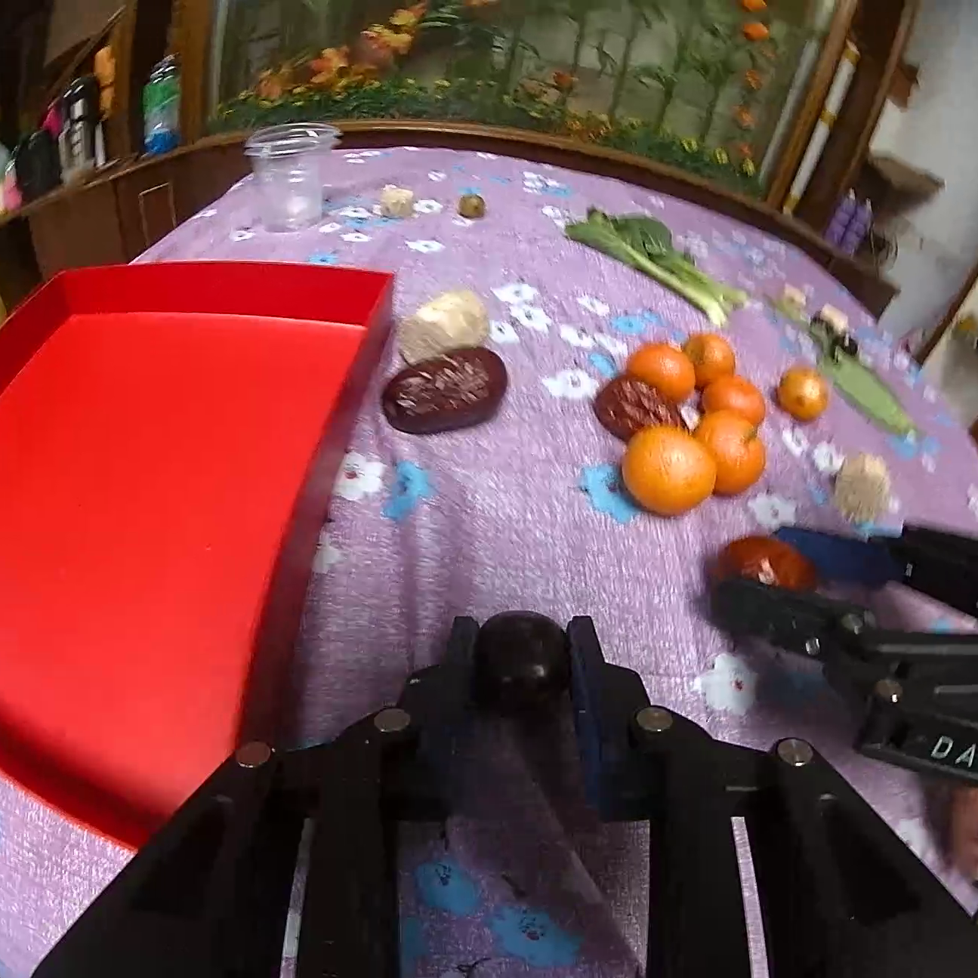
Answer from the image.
Query: For my lab report, what is the width of the wrinkled brown date located at (455, 390)?
Result: Approx. 2.9 cm
Query: From end to end, how long is the wrinkled brown date located at (455, 390)?
Result: Approx. 5.0 cm
Query: If you measured straight from the purple flowered cloth located at (510, 513) to the wrinkled brown date located at (455, 390) with a ruler, what would you get?
Result: Approx. 5.1 cm
